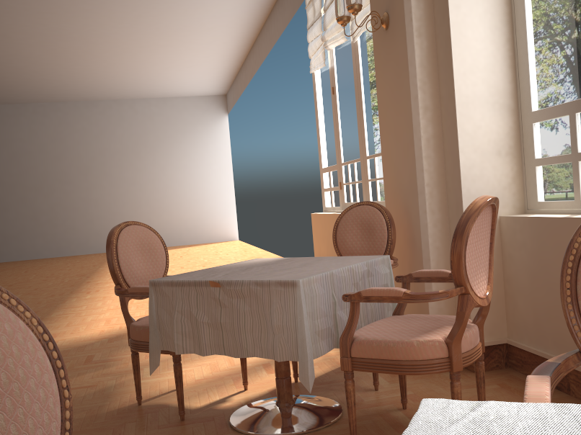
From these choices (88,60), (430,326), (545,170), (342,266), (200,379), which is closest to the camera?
(430,326)

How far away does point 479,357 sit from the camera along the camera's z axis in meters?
2.42

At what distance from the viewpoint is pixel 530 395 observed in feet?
3.34

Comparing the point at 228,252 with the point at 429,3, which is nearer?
the point at 429,3

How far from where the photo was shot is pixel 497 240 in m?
3.29

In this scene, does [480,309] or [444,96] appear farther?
[444,96]

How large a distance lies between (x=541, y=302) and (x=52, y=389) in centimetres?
259

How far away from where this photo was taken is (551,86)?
3.02 m

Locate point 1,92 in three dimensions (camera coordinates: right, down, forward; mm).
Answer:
(-6668, -2880, 14972)

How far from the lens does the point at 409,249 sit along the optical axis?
3624 millimetres

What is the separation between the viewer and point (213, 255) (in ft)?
42.4

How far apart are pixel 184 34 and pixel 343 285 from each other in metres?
9.52

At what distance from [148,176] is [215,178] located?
1.80 metres

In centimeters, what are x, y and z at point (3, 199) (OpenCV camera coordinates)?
(-732, -45, 1651)

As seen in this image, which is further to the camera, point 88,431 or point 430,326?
point 88,431

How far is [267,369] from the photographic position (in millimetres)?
3720

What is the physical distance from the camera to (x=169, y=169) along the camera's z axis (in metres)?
17.3

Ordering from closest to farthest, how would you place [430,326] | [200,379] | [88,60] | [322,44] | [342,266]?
[430,326]
[342,266]
[200,379]
[322,44]
[88,60]

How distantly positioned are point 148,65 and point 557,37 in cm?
1150

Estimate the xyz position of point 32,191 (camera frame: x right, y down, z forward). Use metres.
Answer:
(-6.62, -0.65, 16.64)

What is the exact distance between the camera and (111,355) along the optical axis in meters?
4.46

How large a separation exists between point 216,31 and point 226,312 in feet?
30.9

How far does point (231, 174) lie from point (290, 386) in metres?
15.0
